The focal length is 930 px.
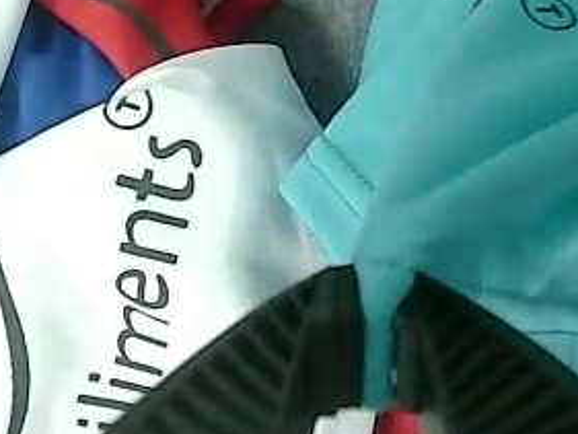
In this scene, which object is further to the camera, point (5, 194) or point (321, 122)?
point (321, 122)

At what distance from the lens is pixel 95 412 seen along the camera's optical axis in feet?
0.80

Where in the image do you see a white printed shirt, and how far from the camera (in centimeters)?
[83, 297], 23.0 centimeters

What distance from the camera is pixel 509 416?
0.10 metres

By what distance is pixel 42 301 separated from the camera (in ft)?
0.75

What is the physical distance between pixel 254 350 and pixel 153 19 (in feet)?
0.45

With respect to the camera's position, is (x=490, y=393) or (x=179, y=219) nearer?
(x=490, y=393)

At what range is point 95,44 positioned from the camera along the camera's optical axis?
23.3cm

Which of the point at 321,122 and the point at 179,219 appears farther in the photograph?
the point at 321,122

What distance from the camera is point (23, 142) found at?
23.6cm

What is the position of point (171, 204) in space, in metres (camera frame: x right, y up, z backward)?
(-0.027, 0.003, -0.224)

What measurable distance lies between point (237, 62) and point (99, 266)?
5.9 centimetres

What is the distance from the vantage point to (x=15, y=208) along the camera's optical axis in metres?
0.23

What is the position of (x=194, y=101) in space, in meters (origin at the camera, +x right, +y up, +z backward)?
(-0.022, 0.027, -0.224)

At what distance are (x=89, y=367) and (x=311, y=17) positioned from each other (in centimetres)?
11.1

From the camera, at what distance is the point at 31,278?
229mm

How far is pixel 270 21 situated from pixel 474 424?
0.622 ft

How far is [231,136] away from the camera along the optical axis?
225 millimetres
